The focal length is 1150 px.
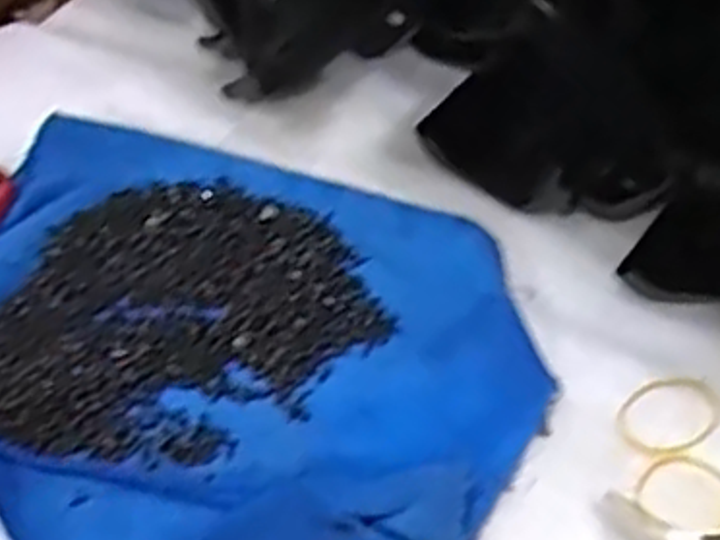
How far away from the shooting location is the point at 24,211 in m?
0.455

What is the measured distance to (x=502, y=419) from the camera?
36.4 cm

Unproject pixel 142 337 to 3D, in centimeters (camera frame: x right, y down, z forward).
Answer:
(-7.6, 2.4, 40.6)

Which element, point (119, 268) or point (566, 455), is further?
point (119, 268)

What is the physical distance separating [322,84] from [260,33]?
0.252ft

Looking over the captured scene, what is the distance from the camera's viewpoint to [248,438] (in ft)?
1.239

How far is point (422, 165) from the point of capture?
0.458 metres

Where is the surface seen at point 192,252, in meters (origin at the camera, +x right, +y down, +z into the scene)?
(-0.061, -0.006, 0.426)

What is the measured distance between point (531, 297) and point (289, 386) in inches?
3.55

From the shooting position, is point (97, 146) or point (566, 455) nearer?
point (566, 455)

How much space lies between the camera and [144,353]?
0.401 m

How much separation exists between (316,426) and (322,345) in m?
0.033

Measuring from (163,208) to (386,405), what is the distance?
0.127m

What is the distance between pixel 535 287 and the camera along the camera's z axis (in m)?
0.403

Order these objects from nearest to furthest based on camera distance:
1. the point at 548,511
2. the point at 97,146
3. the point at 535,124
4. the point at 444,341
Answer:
the point at 548,511 < the point at 444,341 < the point at 535,124 < the point at 97,146

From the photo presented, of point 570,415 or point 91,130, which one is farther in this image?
point 91,130

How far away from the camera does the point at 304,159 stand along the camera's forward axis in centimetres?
46.6

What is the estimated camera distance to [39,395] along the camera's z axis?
1.285 ft

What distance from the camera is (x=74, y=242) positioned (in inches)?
17.34

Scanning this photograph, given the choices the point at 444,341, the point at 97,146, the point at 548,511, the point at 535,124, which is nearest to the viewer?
the point at 548,511

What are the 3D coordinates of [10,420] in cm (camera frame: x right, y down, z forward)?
(-11.6, 5.0, 38.8)

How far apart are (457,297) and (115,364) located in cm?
11.9

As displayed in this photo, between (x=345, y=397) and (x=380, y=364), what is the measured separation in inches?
0.67
